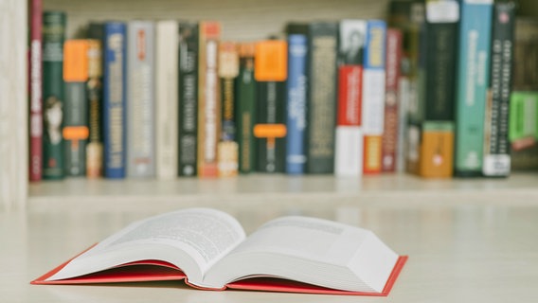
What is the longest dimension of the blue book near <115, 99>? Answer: 0.21 m
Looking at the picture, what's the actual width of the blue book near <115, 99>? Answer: 0.03 m
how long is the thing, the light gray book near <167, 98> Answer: 0.22 m
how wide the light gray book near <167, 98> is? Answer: 0.03 m
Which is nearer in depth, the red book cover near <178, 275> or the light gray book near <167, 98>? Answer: the red book cover
